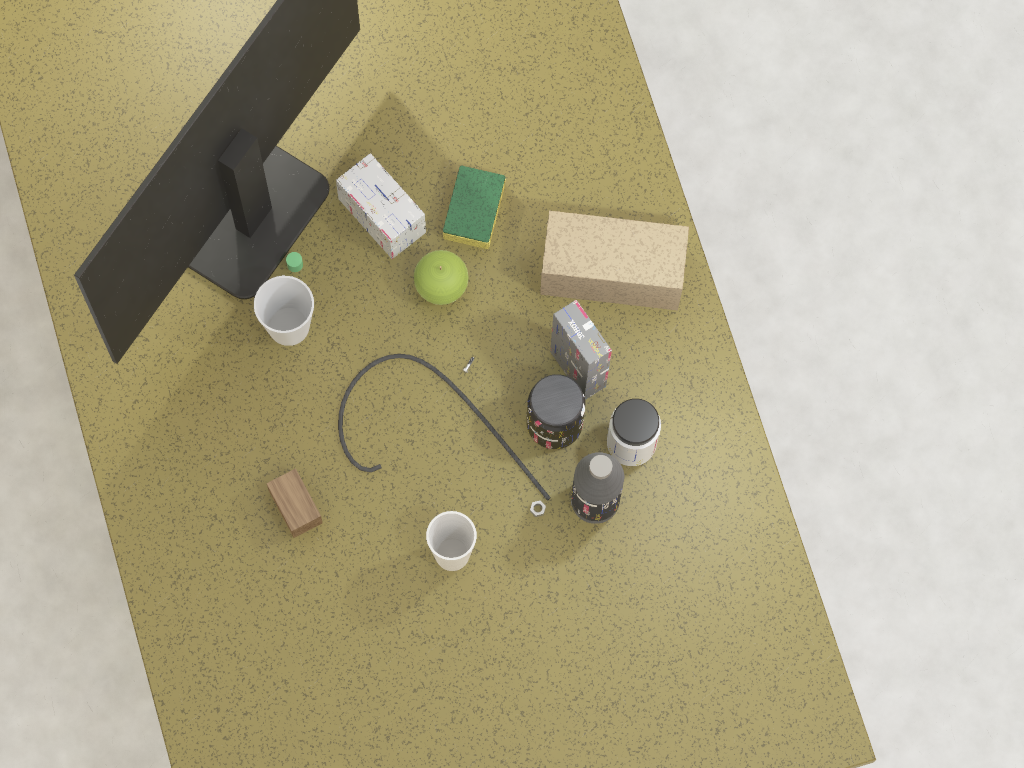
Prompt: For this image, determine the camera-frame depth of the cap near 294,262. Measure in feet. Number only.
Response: 12.5

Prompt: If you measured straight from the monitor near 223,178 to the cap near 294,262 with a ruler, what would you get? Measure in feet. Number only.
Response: 0.7

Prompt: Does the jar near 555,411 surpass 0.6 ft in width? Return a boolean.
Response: False

